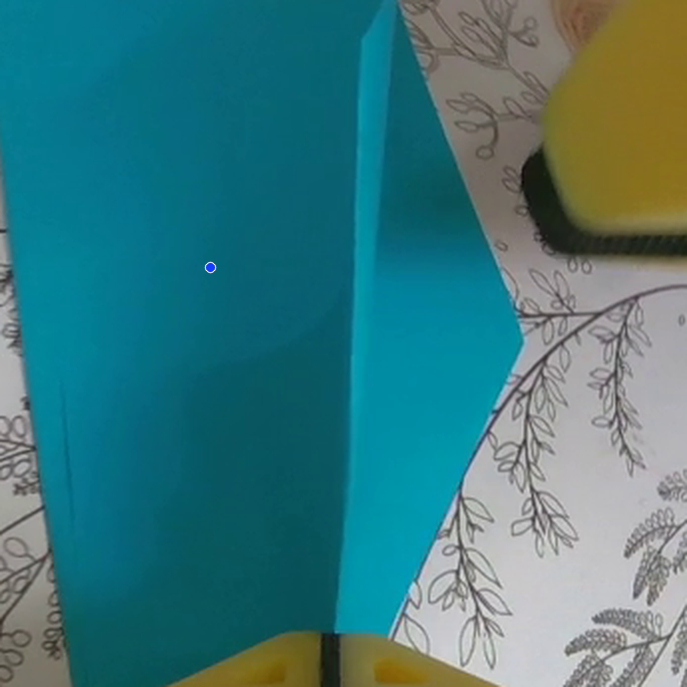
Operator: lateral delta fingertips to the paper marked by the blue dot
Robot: Maybe 0.8 in to the left.
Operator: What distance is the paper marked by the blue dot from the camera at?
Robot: 5.2 in, roughly.
